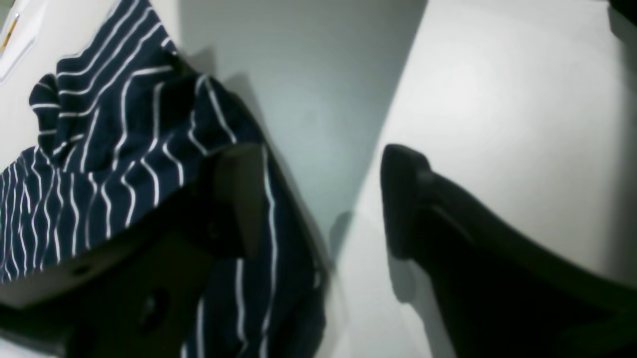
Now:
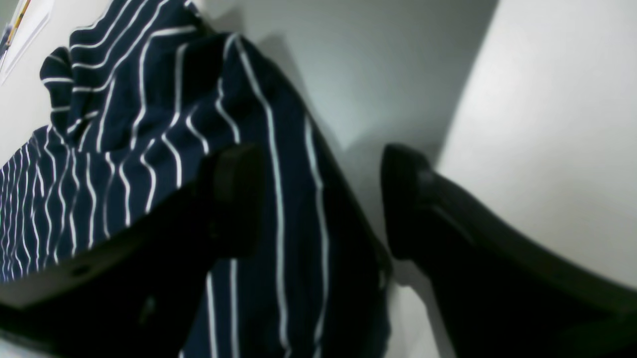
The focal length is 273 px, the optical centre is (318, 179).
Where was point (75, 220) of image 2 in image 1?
[59, 235]
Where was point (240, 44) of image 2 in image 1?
[209, 84]
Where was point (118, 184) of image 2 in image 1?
[100, 202]
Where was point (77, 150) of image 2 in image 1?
[62, 170]
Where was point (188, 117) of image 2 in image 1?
[164, 143]
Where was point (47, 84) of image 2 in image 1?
[35, 110]
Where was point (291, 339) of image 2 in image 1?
[247, 334]
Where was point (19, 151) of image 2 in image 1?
[7, 169]
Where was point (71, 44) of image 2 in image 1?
[58, 71]
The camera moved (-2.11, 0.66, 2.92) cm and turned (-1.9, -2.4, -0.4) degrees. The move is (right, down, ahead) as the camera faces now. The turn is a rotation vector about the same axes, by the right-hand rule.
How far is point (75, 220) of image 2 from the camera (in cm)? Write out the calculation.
In image 1: (59, 235)
Lens distortion: small
With the camera's turn undone = (59, 235) rotated by (1.9, 2.4, 0.4) degrees = (81, 222)
Shift in x = 81 - 75 = 6 px, too small to triangulate
Estimated depth ≈ 23.4 cm
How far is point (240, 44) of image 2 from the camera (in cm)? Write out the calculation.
In image 1: (209, 84)
Lens distortion: small
With the camera's turn undone = (209, 84) rotated by (1.9, 2.4, 0.4) degrees = (222, 75)
Shift in y = 75 - 44 = 31 px
Pixels from centre = 75 - 179 = -104 px
Depth = (focal length × move down - pixels from centre × move ahead) / shift = (273 × 0.66 - (-104) × 2.92) / 31 = (180.18 - (-303.68)) / 31 = 483.86 / 31 = 15.6 cm
